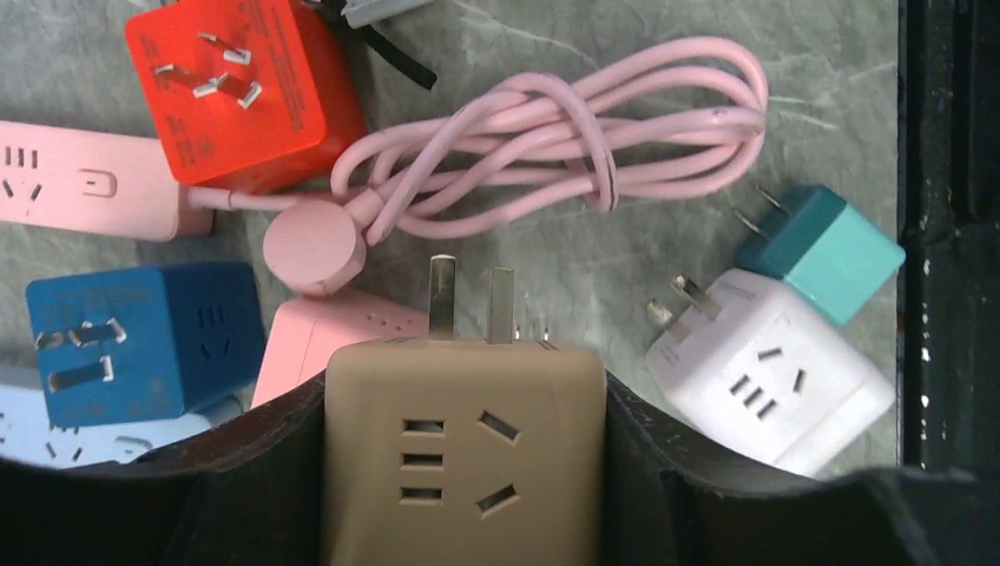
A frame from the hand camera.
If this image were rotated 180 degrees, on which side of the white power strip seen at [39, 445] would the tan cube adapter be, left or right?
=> Left
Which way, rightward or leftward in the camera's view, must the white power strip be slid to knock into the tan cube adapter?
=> Rightward
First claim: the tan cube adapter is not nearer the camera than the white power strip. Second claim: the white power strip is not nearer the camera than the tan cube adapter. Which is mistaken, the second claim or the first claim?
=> The first claim
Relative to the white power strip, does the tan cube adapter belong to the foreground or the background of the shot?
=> The foreground
